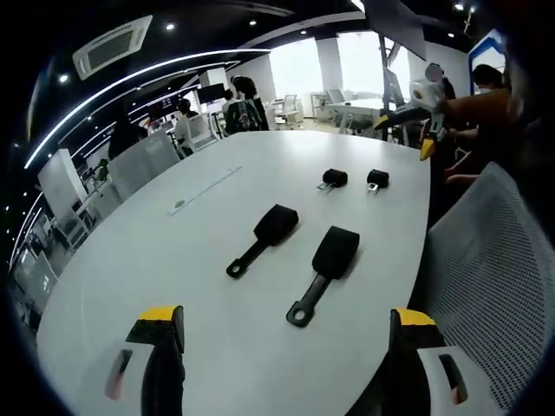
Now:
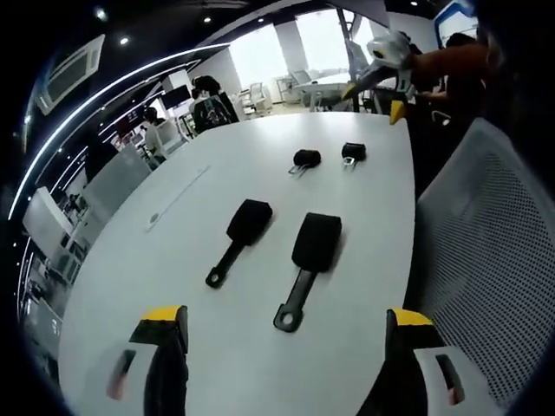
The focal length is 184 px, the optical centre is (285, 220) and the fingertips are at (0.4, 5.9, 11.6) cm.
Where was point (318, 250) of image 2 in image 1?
[336, 260]
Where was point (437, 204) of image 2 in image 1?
[445, 237]
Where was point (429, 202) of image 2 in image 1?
[439, 234]
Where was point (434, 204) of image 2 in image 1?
[442, 236]
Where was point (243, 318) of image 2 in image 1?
[257, 309]
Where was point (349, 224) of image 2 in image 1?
[364, 243]
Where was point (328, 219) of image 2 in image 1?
[348, 234]
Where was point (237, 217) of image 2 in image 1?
[265, 219]
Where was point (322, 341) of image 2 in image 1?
[328, 339]
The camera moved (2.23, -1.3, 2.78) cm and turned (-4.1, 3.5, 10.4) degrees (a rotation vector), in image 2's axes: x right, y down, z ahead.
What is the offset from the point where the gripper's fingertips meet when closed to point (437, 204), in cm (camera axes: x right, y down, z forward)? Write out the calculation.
In image 1: (445, 237)
Lens distortion: too large to triangulate
Estimated depth: about 19.9 cm
Right of the camera: about 22.1 cm
Down from the camera: about -2.2 cm
From the fingertips = (right, down, depth) - fingertips = (22.1, -2.2, 19.9) - (0.4, 5.9, 11.6) = (21.7, -8.1, 8.3) cm
Is that point where the fingertips would close? no
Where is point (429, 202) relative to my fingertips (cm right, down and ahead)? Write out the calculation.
In image 1: (439, 234)
Lens distortion: too large to triangulate
Estimated depth: about 22.0 cm
Right of the camera: about 22.4 cm
Down from the camera: about -2.8 cm
From the fingertips = (right, down, depth) - fingertips = (22.4, -2.8, 22.0) - (0.4, 5.9, 11.6) = (22.0, -8.7, 10.4) cm
Is that point where the fingertips would close? no
